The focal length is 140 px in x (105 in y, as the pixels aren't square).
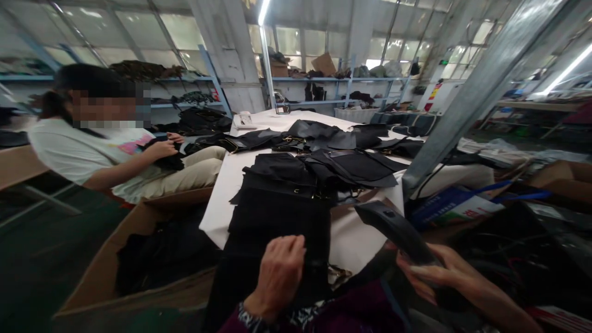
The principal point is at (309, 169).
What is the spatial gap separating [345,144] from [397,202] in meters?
0.470

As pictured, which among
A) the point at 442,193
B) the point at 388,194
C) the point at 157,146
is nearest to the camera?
the point at 388,194

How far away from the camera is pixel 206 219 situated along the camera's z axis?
39.3 cm

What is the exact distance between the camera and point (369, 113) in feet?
10.827

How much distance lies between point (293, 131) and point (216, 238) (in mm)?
805

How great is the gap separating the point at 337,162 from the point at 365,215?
1.097ft

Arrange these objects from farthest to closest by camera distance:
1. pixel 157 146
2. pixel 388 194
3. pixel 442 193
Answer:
pixel 442 193
pixel 157 146
pixel 388 194

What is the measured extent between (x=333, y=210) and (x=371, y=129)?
38.06 inches

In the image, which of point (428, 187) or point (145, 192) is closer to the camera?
point (428, 187)

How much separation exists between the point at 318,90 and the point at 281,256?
4236mm

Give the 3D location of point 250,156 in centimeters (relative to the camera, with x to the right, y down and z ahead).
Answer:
(-31.4, -9.1, 76.8)

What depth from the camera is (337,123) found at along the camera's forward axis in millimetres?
1435

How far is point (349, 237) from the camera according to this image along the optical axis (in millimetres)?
392

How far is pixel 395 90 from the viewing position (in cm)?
423.9

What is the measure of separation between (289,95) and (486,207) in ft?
13.869

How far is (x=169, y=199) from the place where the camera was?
0.763 metres

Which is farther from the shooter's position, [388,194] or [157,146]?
[157,146]

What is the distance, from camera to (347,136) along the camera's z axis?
2.775 ft

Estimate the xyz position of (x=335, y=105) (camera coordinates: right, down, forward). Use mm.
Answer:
(758, -2469, 4147)

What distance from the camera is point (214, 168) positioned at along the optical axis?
816mm

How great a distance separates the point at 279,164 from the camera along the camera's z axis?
522 millimetres

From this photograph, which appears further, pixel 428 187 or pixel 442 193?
pixel 442 193

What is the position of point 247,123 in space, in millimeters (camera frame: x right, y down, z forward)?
(-603, -604, 1418)
